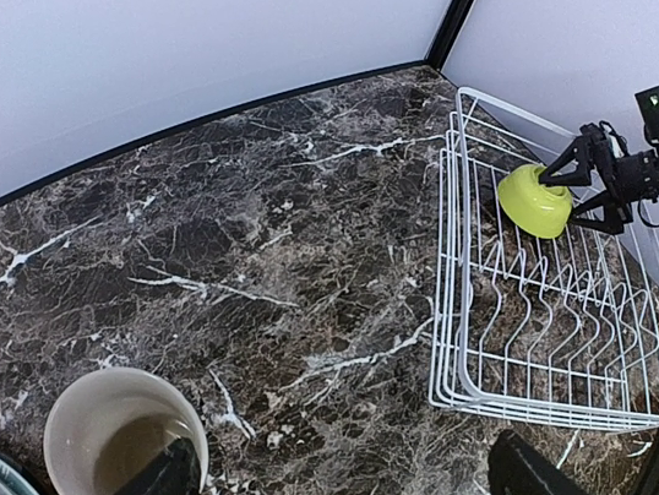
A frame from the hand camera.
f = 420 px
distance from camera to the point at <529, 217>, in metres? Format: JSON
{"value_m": 0.488}
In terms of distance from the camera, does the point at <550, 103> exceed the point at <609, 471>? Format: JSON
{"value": true}
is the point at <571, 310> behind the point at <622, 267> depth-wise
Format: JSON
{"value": false}
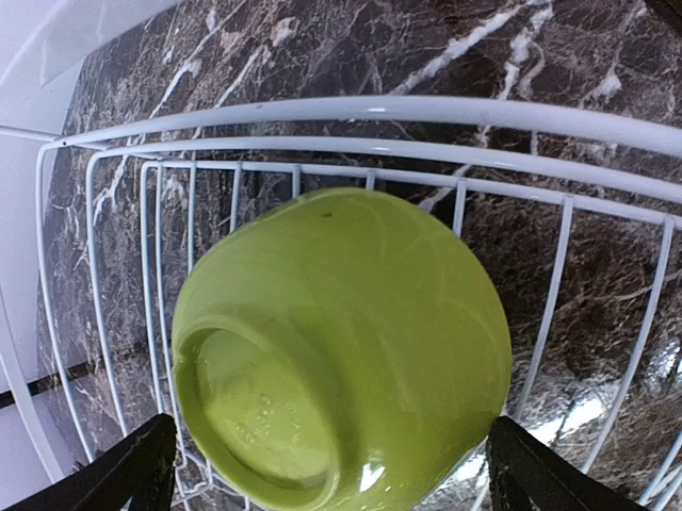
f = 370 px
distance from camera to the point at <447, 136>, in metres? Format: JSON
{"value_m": 0.119}
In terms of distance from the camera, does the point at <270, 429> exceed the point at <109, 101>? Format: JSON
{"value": false}
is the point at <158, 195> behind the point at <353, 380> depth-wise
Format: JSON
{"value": true}
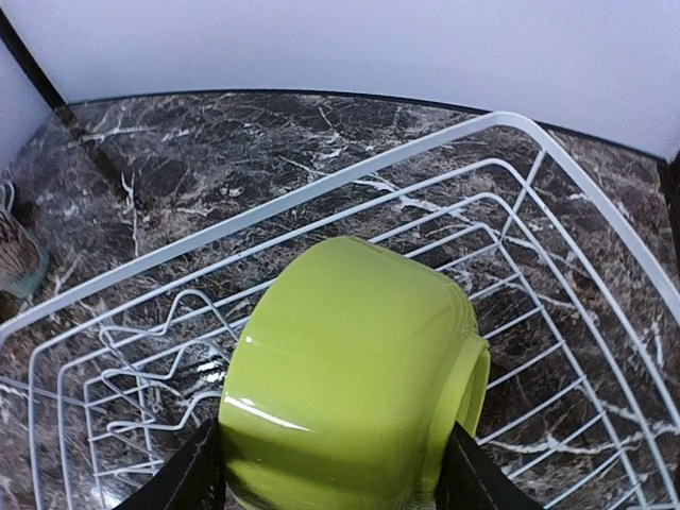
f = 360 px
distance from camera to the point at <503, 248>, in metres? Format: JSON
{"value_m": 0.278}
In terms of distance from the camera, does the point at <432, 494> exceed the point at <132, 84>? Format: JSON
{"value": false}
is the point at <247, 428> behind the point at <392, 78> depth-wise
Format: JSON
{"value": false}
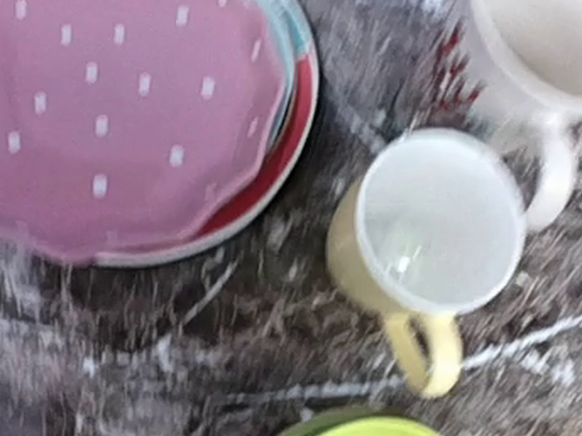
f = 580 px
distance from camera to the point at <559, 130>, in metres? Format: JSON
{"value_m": 0.243}
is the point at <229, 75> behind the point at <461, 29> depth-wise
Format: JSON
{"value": true}
